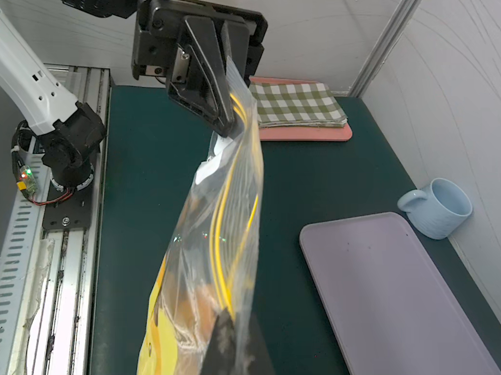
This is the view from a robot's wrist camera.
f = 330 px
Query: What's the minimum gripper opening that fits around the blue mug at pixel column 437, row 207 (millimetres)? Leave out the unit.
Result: 123
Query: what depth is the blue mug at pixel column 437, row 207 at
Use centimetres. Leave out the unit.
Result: 67.5
